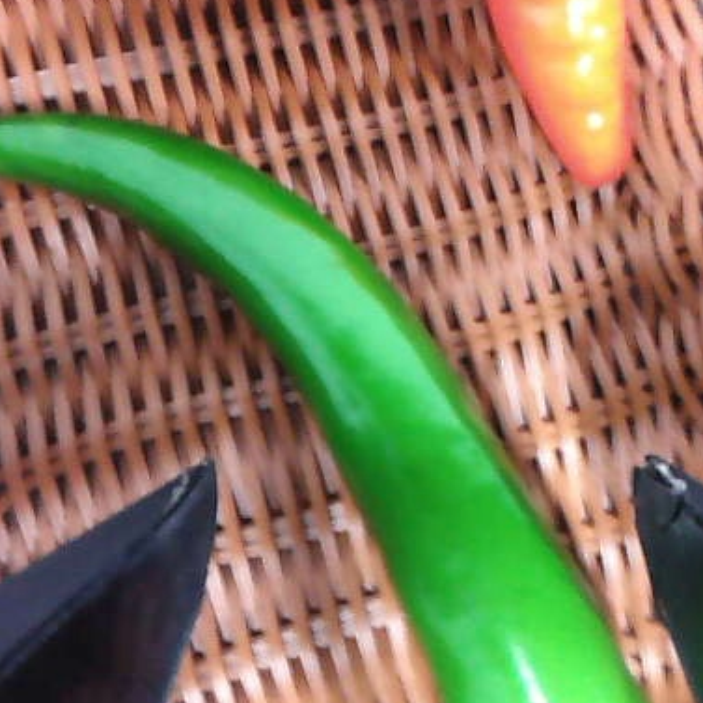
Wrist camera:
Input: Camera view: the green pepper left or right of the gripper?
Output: Right
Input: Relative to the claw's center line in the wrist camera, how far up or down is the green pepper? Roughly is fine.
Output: Down: 1 inch
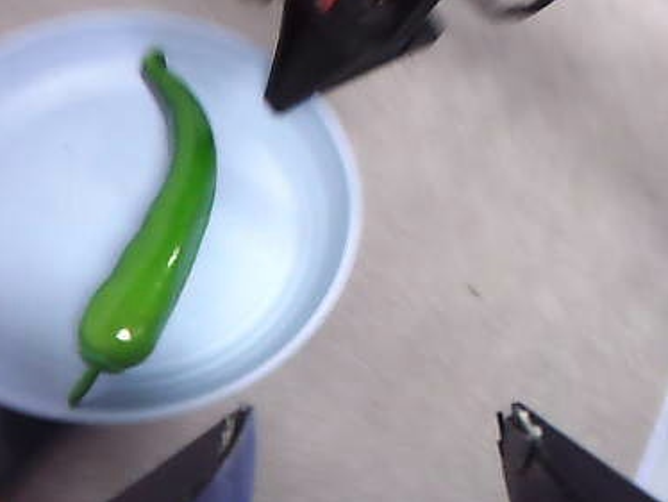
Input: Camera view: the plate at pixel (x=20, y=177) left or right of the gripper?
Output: Left
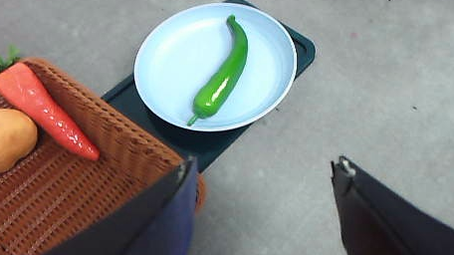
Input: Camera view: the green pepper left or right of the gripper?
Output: Left
